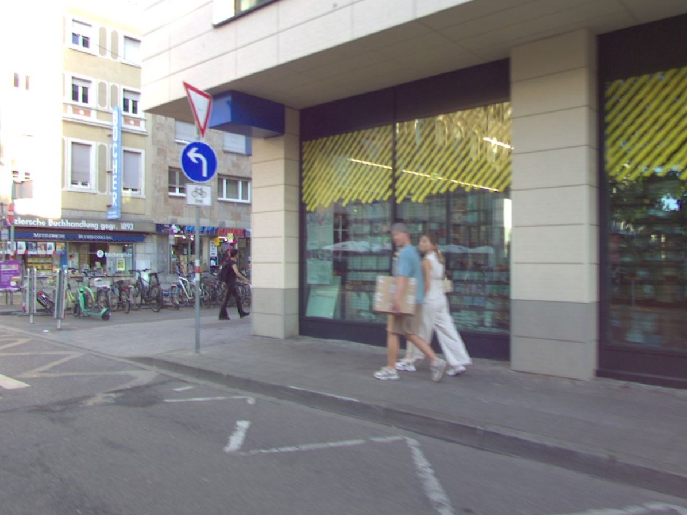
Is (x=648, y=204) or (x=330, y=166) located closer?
(x=648, y=204)

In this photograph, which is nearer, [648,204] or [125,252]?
[648,204]

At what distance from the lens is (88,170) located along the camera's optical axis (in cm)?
3094

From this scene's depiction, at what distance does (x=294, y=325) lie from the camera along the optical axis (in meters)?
9.68

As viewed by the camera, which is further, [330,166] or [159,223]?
[159,223]

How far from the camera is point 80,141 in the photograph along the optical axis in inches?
1200

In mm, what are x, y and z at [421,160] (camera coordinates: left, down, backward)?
(-1118, -1351, -8169)

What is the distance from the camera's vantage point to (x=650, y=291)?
241 inches

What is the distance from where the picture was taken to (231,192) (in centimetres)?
3860

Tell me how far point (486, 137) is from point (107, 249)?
109 feet

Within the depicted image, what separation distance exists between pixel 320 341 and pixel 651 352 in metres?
4.75

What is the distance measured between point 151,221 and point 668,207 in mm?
31170

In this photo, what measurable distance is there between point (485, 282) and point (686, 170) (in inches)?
1679

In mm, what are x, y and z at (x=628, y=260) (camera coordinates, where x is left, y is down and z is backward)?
(-3132, 34, -6277)

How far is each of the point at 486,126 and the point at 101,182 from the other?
28.3 meters

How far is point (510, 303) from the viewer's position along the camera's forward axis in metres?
8.10

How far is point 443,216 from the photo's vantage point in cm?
5724

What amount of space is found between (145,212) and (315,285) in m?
26.0

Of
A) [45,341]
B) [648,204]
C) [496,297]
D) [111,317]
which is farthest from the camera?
[111,317]

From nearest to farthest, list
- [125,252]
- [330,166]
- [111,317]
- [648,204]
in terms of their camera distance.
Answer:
[648,204], [330,166], [111,317], [125,252]

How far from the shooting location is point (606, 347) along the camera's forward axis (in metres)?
6.38

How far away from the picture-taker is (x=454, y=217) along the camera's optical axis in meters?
59.2

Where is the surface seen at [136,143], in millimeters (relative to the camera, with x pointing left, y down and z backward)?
(11804, -6359, -32799)
